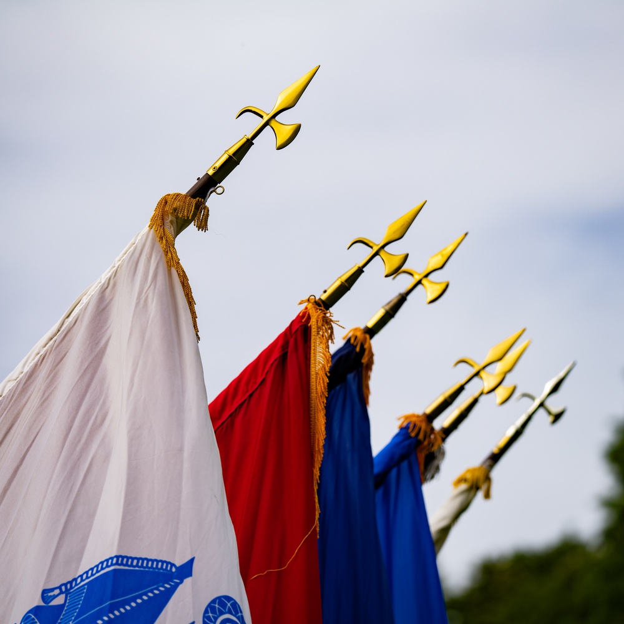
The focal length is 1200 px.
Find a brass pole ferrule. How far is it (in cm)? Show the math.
Location: (229, 160)
Edge pixels: (213, 178), (249, 138)
Span in pixels = √((249 − 213)² + (178 − 138)²) = 54 px
True span ≈ 7.4 cm
Distance = focal length × true span ÷ span in pixels = 1200 × 7.4 ÷ 54 = 164.4 cm
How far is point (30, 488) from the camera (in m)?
1.48
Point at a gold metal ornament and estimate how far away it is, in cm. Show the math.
Location: (375, 250)
Edge pixels: (323, 305), (425, 201)
Span in pixels = √((425 − 323)² + (305 − 201)²) = 146 px
True span ≈ 23.7 cm
Distance = focal length × true span ÷ span in pixels = 1200 × 23.7 ÷ 146 = 194.8 cm
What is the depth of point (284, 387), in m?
1.80
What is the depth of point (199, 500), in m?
1.46
